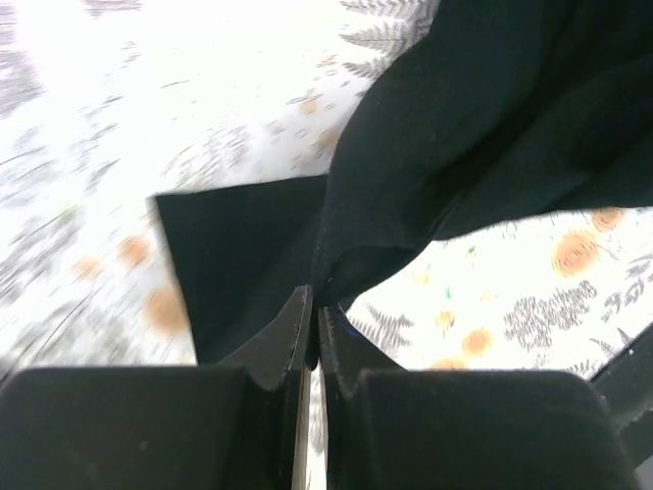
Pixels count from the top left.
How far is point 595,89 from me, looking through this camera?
Estimated at 248 millimetres.
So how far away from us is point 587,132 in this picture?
The depth is 258 millimetres.
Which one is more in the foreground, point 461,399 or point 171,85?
point 461,399
